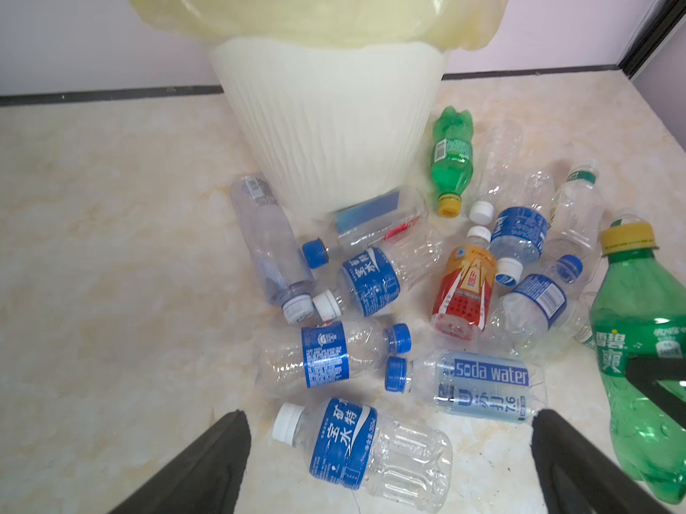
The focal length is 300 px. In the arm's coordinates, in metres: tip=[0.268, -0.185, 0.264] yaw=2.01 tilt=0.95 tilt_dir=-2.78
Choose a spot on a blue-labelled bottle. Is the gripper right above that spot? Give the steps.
Blue-labelled bottle: pixel (361, 446)
Where the gripper would land: (362, 430)
Offset right in the picture ~ -0.001 m
Offset up in the picture ~ -0.012 m
Picture right, in the arm's axes = (cos(yaw), sin(yaw)) = (cos(2.01), sin(2.01)) = (-0.425, 0.905)
Picture up, in the arm's axes = (-sin(yaw), cos(yaw)) = (-0.905, -0.425)
Move = offset right * picture right + offset up * picture up = -0.001 * (-0.425, 0.905) + (-0.012) * (-0.905, -0.425) = (0.011, 0.004) m
Target = tip + move = (0.268, -0.185) + (0.011, 0.004) = (0.279, -0.181) m
Length of the move = sqrt(0.011**2 + 0.004**2) = 0.012 m
Lined up (within 0.02 m)? 0.012 < 0.02, so yes
